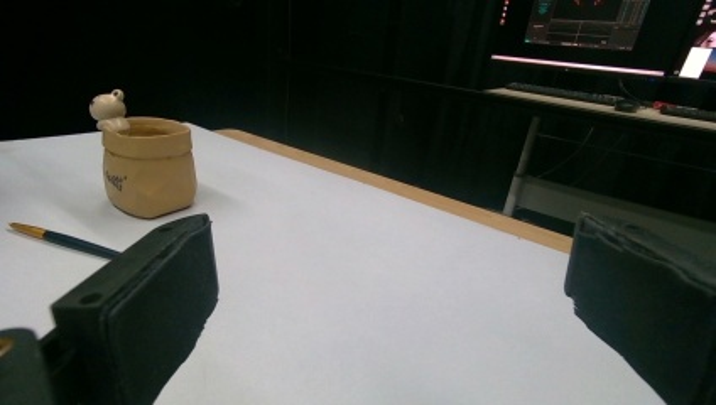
### If I'm looking through this camera, how far away is the cup @ x=149, y=167?
From where the picture was taken, the cup @ x=149, y=167 is about 31.8 centimetres away.

### What's the 3D distance the cup @ x=149, y=167 to the point at x=276, y=90?
The distance separating the cup @ x=149, y=167 and the point at x=276, y=90 is roughly 130.3 centimetres.

### what is distance of the point at x=588, y=377 to the camera
From the look of it, the point at x=588, y=377 is 22.2 centimetres from the camera.

